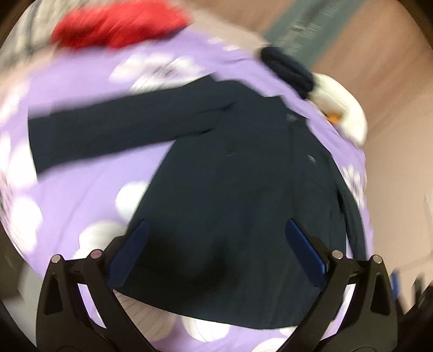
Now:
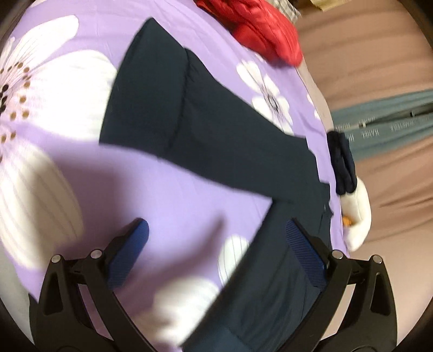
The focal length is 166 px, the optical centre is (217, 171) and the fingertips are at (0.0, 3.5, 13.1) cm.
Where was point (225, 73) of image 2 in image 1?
[94, 90]
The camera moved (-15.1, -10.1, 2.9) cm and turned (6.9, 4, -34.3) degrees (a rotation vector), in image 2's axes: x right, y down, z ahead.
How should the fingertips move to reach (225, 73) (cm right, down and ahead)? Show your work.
In image 1: (94, 90)
Lens distortion: too large to triangulate
Depth ≈ 24.1 cm
Right of the camera ≈ 1.4 cm
Down from the camera ≈ -16.3 cm
From the fingertips = (right, down, depth) - fingertips = (1.4, -16.3, 24.1) - (0.0, 3.5, 13.1) = (1.4, -19.8, 11.0) cm
Would closing now pinch that exact spot? no
